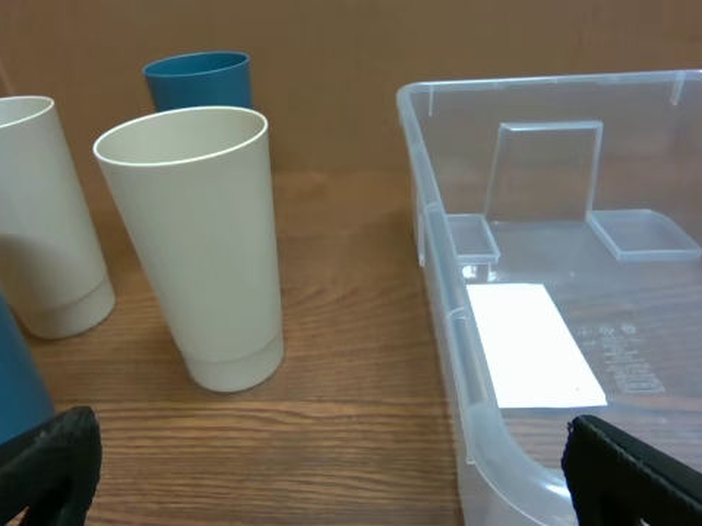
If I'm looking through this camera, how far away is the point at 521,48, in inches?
around 20.8 inches
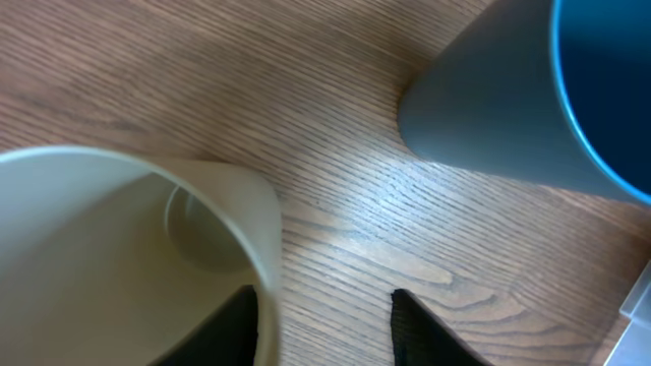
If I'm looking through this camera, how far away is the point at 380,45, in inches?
around 9.4 inches
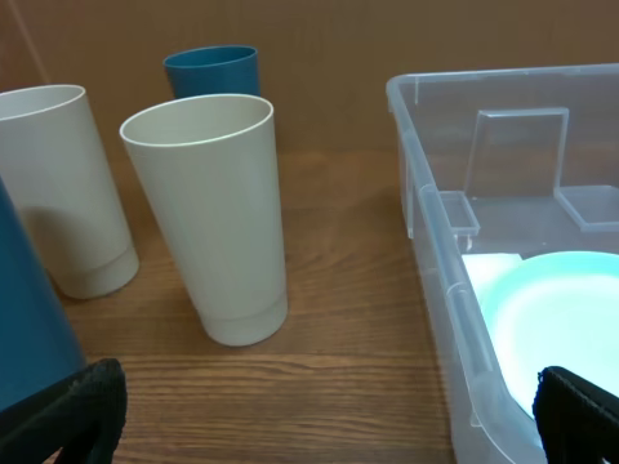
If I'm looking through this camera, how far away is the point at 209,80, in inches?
around 15.0 inches
